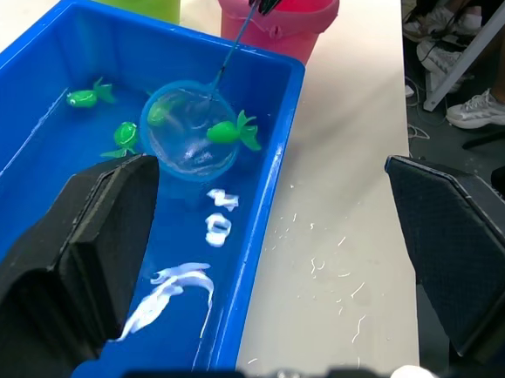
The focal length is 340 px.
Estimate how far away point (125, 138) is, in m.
0.26
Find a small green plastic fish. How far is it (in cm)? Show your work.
Location: (126, 136)
Edge pixels: (113, 137), (133, 149)
Size in the image = √((133 − 113)² + (149 − 137)²) = 23 px
Real size ≈ 1.7 cm
Depth = focal length × real size ÷ size in the image = 340 × 1.7 ÷ 23 = 25.1 cm
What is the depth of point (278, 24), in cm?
25.1
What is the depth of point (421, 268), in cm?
8.1
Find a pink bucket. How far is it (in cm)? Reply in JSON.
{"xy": [288, 31], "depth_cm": 25.7}
